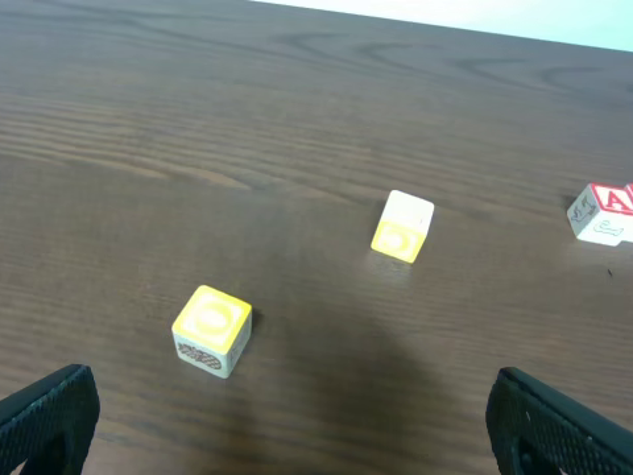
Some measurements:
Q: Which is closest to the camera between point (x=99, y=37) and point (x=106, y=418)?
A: Point (x=106, y=418).
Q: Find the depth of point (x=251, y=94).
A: 398 millimetres.
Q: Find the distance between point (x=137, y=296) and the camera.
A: 241 millimetres.
